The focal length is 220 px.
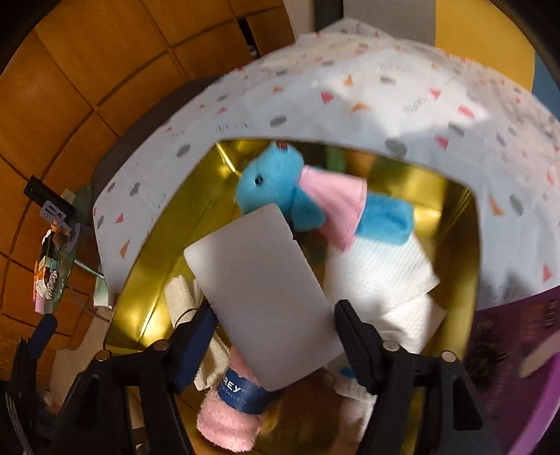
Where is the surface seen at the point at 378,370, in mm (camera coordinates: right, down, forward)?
(38, 46, 63)

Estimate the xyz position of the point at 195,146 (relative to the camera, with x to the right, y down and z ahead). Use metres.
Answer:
(-0.140, -0.172, 0.331)

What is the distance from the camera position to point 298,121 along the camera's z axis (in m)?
0.276

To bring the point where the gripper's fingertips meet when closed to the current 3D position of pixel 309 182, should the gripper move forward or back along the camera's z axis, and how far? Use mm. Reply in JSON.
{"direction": "forward", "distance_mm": 31}

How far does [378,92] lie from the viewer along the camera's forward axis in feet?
0.799

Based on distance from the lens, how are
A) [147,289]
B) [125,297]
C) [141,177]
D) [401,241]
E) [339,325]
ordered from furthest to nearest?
[141,177]
[147,289]
[125,297]
[401,241]
[339,325]

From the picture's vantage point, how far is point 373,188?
0.195 meters

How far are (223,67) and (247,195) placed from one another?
3.431 ft

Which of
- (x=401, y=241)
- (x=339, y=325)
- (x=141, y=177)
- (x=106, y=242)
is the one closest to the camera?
(x=339, y=325)

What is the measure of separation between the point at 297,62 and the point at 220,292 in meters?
0.571

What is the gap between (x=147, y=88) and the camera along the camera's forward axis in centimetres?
59.1

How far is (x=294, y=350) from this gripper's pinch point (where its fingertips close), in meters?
0.033

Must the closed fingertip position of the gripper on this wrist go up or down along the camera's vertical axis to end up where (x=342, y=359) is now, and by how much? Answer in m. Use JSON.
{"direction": "down", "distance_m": 0.041}

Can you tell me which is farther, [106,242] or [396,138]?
[106,242]

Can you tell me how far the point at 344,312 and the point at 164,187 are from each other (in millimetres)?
327

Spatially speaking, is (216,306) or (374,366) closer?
(374,366)

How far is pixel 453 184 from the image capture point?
132mm

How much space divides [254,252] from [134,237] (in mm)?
269

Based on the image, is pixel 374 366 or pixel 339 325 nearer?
pixel 374 366

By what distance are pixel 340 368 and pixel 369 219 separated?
0.111 m

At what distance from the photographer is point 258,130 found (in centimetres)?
29.6

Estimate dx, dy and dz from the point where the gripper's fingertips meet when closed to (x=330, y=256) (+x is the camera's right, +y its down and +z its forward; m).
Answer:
(0.043, -0.027, 0.036)

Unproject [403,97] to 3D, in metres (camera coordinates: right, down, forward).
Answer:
(0.202, -0.231, 0.233)

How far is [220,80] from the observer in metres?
0.478

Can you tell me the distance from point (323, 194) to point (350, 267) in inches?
2.30

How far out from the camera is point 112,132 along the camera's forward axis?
1.934ft

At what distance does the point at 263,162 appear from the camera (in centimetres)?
15.7
